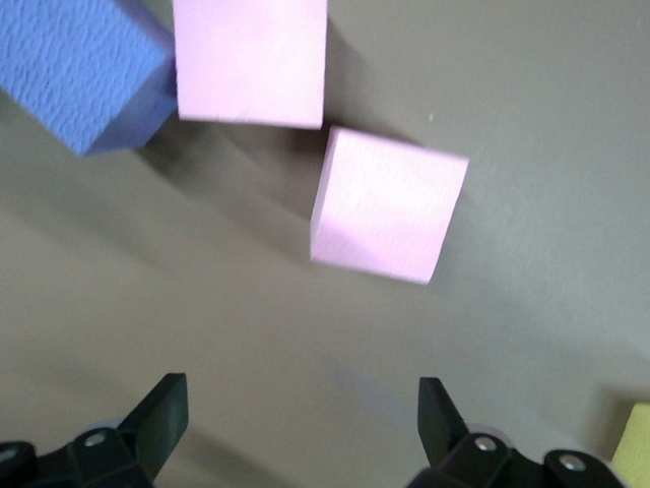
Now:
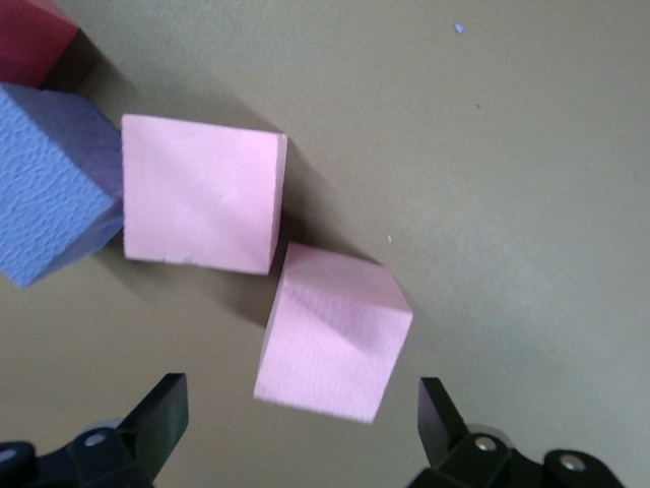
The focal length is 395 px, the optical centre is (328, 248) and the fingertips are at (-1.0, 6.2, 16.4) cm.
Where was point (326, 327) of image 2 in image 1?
[380, 181]
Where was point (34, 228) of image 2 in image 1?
[89, 89]
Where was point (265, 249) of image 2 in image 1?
[317, 100]
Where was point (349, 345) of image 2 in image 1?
[404, 198]
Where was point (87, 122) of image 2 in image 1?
out of view
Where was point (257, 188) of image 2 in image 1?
[308, 33]
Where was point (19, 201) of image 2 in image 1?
[74, 60]
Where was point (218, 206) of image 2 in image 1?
[270, 55]
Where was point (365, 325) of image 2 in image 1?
[419, 177]
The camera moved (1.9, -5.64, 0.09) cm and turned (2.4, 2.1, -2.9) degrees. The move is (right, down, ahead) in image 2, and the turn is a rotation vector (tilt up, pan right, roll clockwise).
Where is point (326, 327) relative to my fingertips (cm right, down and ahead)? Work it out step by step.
Same point in image 1: (380, 181)
Lens distortion: small
With the camera's turn undone = (380, 181) rotated by (-2.4, -2.1, 2.9) degrees = (368, 200)
Shift in y = 200 - 327 = -127 px
Pixels from centre = 200 - 248 = -48 px
Depth = (focal length × move down - pixels from centre × move ahead) / shift = (395 × (-5.64) - (-48) × 0.09) / (-127) = (-2227.8 - (-4.32)) / (-127) = -2223.48 / (-127) = 17.5 cm
Right of the camera = (x - centre x) × depth / focal length = (326 - 328) × 17.5 / 395 = -0.1 cm
Down from the camera = (y - centre y) × depth / focal length = (327 - 248) × 17.5 / 395 = 3.5 cm
From the fingertips = (right, down, depth) - fingertips = (-0.1, 3.5, 17.5) - (-1.0, 6.2, 16.4) = (0.9, -2.7, 1.1) cm
Between the fingers? no
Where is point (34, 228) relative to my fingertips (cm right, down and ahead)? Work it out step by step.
Same point in image 1: (89, 89)
Lens distortion: small
With the camera's turn undone = (89, 89) rotated by (-2.4, -2.1, 2.9) degrees = (81, 92)
Shift in y = 92 - 228 = -136 px
Pixels from centre = 92 - 248 = -156 px
Depth = (focal length × move down - pixels from centre × move ahead) / shift = (395 × (-5.64) - (-156) × 0.09) / (-136) = (-2227.8 - (-14.04)) / (-136) = -2213.76 / (-136) = 16.3 cm
Right of the camera ≈ -12.3 cm
Down from the camera ≈ -0.8 cm
From the fingertips = (right, down, depth) - fingertips = (-12.3, -0.8, 16.3) - (-1.0, 6.2, 16.4) = (-11.3, -7.0, -0.1) cm
Between the fingers? no
